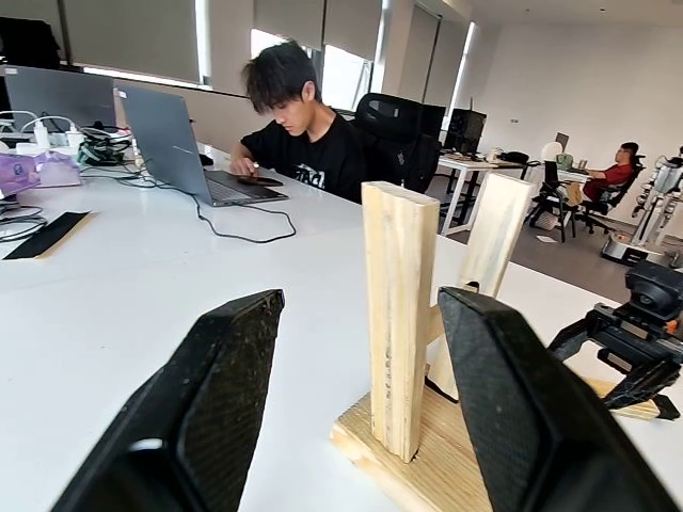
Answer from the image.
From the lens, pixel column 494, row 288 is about 11 inches away.
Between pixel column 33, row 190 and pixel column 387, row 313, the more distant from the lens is pixel column 33, row 190.
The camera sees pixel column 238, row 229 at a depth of 27 inches.
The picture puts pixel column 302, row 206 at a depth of 37 inches.
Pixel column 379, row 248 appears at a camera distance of 7 inches.
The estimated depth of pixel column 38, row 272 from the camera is 18 inches.
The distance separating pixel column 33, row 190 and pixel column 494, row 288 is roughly 38 inches.
